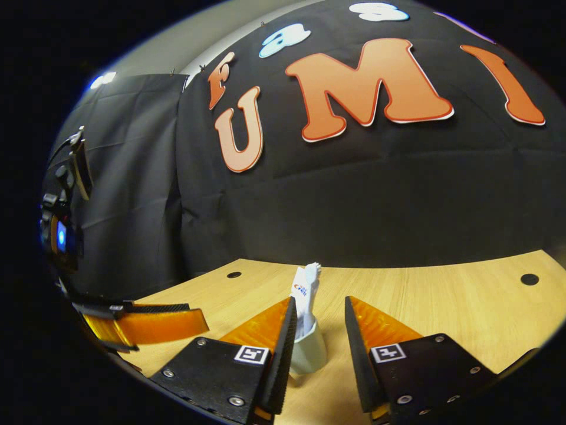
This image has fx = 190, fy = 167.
### Range to the cup at <311, 351>?
0.148 m

### Less than 0.16 m between the lens and the spot at pixel <456, 248>? (Y/N)
N

### the depth at the desk at <457, 301>?
0.173 m

### how much further is the spot at pixel <239, 308> than the spot at pixel <335, 307> from the cam
0.059 m

### How far does the spot at pixel <332, 285> lie from the point of view of this shot?
0.381 m

### The spot at pixel <325, 235> is it farther from camera than the spot at pixel <434, 194>? (Y/N)
Y

